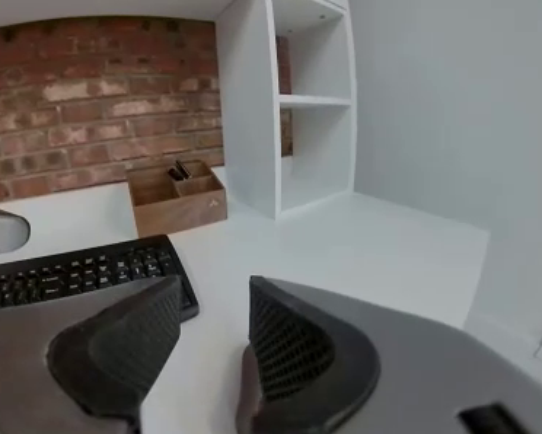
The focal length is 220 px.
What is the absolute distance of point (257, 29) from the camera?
0.342 meters

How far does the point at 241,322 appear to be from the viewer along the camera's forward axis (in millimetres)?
250

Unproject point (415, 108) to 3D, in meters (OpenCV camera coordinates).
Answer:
(0.358, -0.233, 0.460)

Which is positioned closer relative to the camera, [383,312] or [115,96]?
[383,312]

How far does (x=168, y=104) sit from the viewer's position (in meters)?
0.513

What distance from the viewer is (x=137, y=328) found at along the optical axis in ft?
0.245

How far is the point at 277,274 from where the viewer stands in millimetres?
331

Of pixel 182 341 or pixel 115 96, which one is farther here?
pixel 115 96

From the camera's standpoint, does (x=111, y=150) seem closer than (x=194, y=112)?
Yes

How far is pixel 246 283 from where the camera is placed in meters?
0.310

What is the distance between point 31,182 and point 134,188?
0.313 meters

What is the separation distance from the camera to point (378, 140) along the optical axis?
0.551 meters

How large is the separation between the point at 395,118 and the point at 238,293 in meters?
0.530

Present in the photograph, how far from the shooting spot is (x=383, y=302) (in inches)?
11.09

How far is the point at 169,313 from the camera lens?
102 millimetres

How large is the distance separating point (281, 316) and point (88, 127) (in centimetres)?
61.3

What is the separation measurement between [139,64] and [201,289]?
22.60 inches

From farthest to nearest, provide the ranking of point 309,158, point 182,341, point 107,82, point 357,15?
point 309,158
point 357,15
point 107,82
point 182,341

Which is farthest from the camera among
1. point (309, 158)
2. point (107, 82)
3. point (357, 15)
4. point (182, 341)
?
point (309, 158)

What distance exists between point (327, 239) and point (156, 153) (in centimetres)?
49.2

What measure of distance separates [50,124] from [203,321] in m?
0.579

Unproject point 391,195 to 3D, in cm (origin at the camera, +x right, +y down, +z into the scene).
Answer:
(31.9, -4.5, 57.6)

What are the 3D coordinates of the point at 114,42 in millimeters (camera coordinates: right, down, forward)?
(-388, -442, 353)
